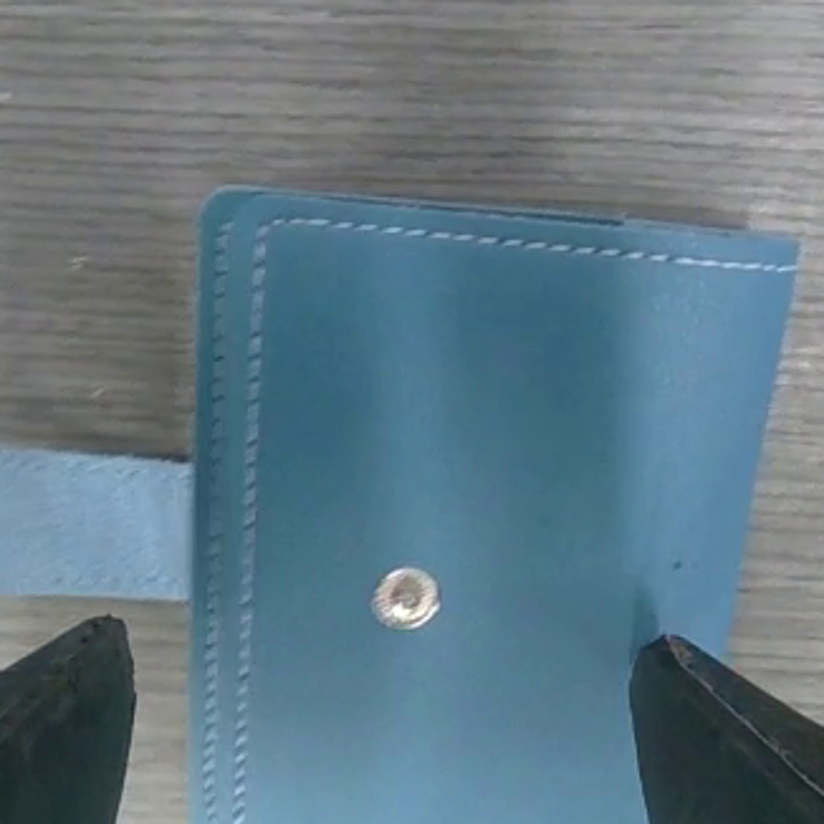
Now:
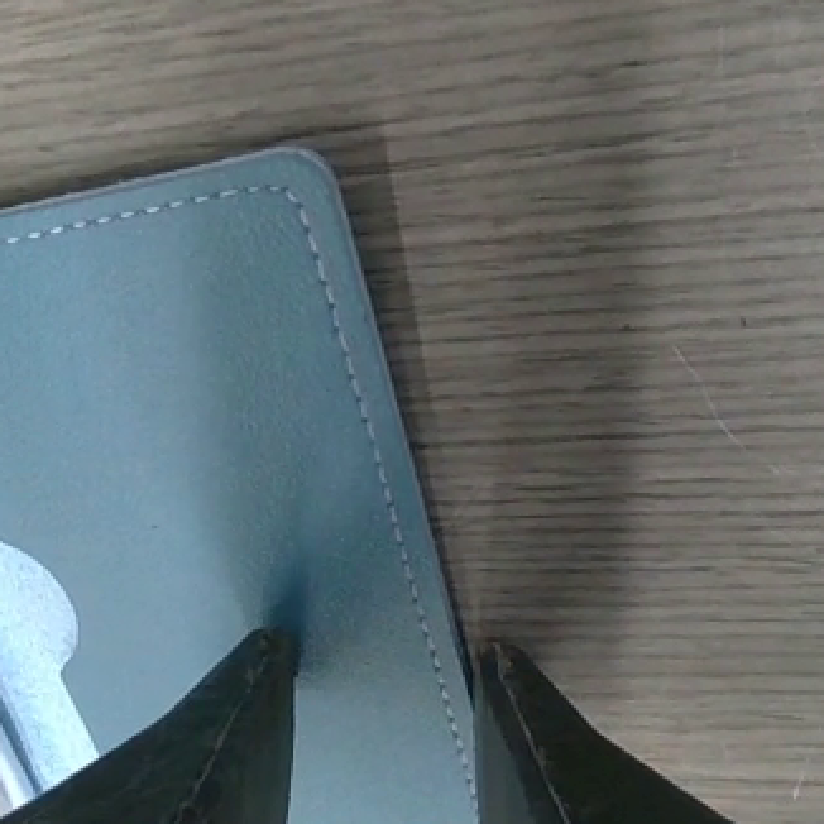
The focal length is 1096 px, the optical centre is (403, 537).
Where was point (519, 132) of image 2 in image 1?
out of view
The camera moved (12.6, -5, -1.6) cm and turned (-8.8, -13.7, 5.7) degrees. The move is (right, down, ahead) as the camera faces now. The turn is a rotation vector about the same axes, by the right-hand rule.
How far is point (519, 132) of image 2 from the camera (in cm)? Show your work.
Same point in image 1: out of view, so can't triangulate
Estimated depth ≈ 11.6 cm
